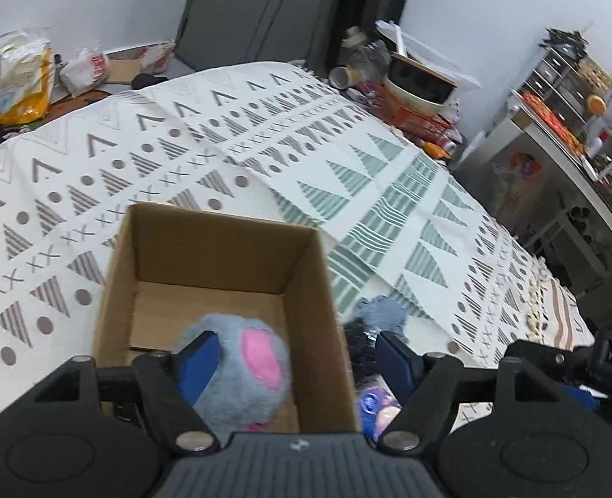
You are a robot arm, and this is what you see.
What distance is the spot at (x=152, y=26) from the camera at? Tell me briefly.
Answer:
About 48.8 in from the camera.
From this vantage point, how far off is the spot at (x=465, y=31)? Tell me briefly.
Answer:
It's about 33.9 in away.
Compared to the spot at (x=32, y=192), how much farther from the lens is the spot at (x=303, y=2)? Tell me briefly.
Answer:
I'd say 30.8 in.
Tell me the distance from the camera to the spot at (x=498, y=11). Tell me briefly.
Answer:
Depth: 30.2 in.
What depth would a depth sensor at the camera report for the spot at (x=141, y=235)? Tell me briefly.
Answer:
10.1 in, roughly.
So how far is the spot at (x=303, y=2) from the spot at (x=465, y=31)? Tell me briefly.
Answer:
It's about 23.7 in.
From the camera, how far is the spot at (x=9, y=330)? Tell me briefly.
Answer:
I'd estimate 8.5 in.
